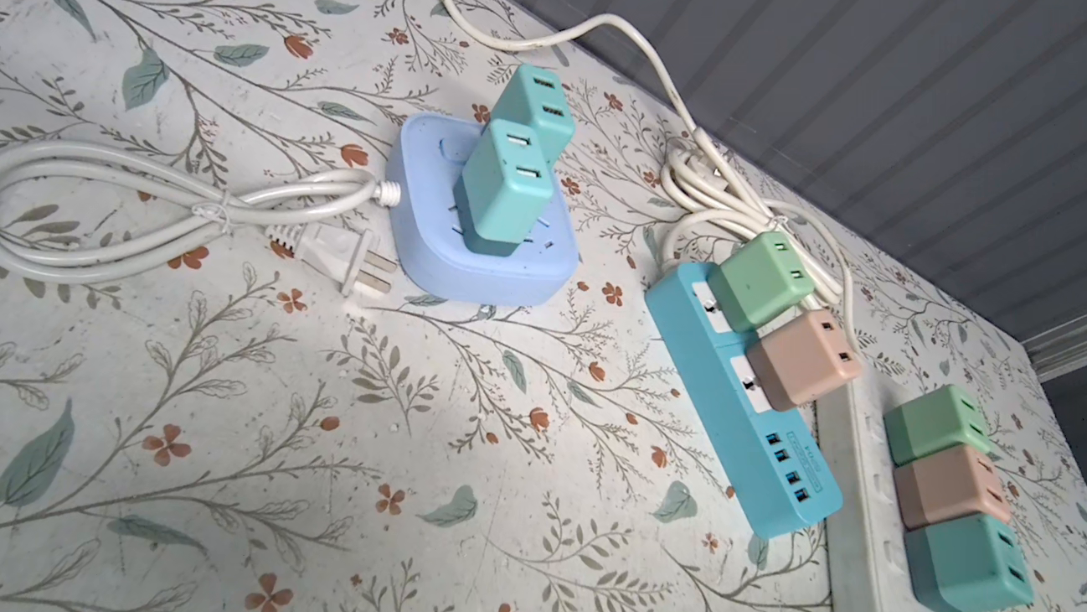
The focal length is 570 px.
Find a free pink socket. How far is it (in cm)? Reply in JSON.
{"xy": [950, 485], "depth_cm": 33.1}
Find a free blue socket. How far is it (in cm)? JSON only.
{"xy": [787, 492], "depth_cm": 30.8}
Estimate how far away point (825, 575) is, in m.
0.338
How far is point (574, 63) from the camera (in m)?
0.465
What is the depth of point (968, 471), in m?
0.325
